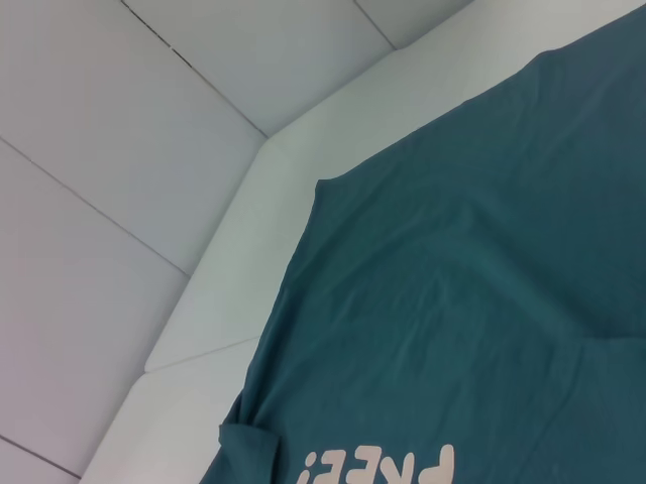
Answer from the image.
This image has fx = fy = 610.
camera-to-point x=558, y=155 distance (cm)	57.6
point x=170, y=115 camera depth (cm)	132.6
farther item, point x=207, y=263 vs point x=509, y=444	point x=207, y=263
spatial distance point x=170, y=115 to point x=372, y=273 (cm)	80.6
